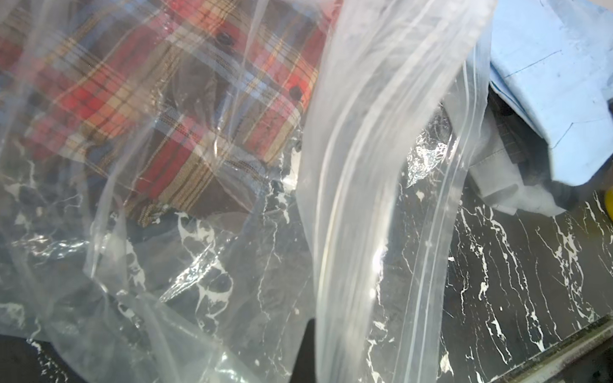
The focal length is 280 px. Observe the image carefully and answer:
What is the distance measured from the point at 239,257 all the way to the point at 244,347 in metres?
0.06

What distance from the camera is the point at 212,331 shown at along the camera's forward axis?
0.22 meters

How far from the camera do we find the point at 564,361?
0.32 m

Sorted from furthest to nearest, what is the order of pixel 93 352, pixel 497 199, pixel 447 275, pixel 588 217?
pixel 588 217
pixel 497 199
pixel 447 275
pixel 93 352

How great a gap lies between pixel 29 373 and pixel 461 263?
14.07 inches

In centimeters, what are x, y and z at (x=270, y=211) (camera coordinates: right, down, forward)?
(-3.0, 1.6, 25.1)

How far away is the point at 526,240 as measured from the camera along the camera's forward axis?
1.174 feet

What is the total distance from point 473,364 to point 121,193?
13.68 inches

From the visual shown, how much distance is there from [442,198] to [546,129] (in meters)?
0.12

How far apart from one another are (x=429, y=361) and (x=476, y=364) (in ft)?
0.20

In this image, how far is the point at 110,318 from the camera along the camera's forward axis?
19.9 cm

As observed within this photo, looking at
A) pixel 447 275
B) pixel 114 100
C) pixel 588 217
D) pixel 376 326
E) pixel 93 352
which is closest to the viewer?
pixel 93 352

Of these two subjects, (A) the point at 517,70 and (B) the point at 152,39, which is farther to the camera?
(A) the point at 517,70

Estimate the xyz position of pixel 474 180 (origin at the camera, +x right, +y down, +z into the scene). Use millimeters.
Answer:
(215, -13, 347)

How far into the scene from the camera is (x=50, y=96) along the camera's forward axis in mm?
205

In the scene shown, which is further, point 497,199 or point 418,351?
point 497,199

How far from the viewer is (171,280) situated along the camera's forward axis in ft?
0.71

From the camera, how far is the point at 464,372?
27.7cm

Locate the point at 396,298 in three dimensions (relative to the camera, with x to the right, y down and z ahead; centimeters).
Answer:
(8.6, 9.5, 27.2)

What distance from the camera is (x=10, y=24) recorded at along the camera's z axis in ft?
0.67

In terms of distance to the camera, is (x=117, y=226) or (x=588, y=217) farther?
(x=588, y=217)

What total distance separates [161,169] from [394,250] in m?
0.22

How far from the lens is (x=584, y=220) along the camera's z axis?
41.5cm
